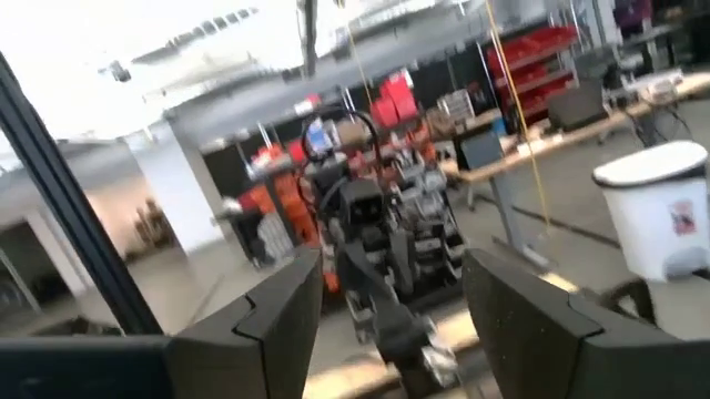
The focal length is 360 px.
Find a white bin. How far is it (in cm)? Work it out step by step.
Position in the image: (651, 183)
Edges: (644, 149), (685, 274)
Size in the image = sqrt((685 - 644)**2 + (274 - 149)**2) = 132 px
Actual size ~ 66.5 cm
Depth = focal length * actual size / size in the image = 360 * 66.5 / 132 = 181.4 cm
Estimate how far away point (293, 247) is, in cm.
265.8
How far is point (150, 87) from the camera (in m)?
4.126
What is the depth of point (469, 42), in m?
4.616
